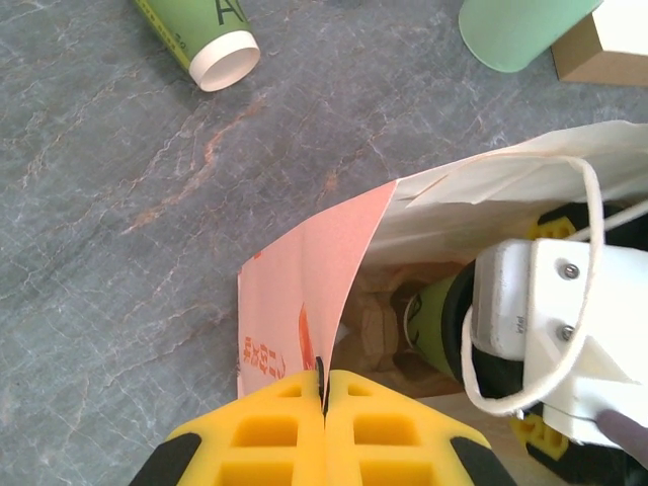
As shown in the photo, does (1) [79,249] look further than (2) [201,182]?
No

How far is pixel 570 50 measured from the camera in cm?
46.8

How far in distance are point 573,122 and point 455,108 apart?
0.542ft

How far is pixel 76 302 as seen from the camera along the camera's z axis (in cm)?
30.2

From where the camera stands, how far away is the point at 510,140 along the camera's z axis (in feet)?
1.470

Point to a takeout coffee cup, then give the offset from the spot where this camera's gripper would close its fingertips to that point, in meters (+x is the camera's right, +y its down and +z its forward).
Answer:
(434, 326), offset (0.066, 0.013, 0.137)

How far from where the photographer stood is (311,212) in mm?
367

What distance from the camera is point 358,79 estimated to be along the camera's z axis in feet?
1.347

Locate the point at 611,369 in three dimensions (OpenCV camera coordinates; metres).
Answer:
(0.087, 0.037, 0.118)

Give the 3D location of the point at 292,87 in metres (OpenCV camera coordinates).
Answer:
(-0.026, -0.153, 0.388)

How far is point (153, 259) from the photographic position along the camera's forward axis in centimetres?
32.3

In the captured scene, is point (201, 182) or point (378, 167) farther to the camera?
point (378, 167)

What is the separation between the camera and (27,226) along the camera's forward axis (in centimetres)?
30.4

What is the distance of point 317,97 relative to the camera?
0.393m

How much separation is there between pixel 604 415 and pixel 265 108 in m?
0.343

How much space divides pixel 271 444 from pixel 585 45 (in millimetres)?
557

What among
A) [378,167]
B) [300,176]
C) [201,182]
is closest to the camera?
[201,182]

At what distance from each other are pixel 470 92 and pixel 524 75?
0.288ft
